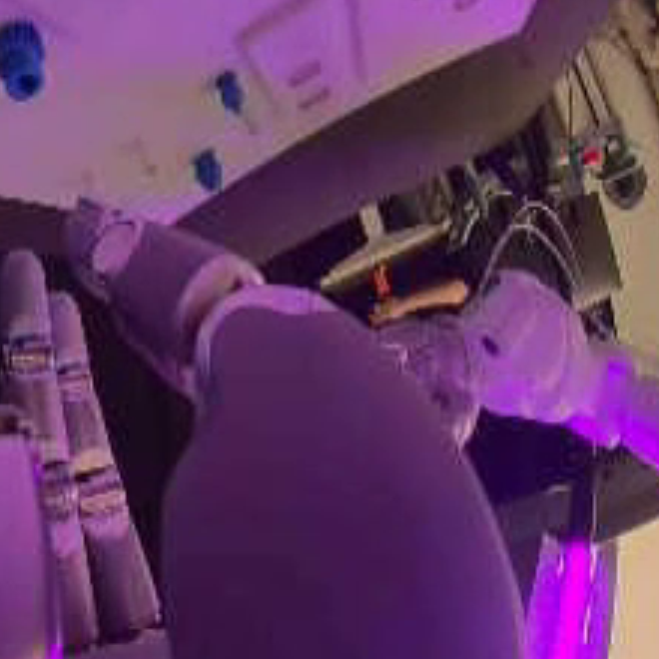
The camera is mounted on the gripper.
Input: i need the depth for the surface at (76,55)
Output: about 14.5 centimetres
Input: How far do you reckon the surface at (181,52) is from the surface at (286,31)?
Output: about 5.8 centimetres
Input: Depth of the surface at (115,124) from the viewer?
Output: about 20.7 centimetres
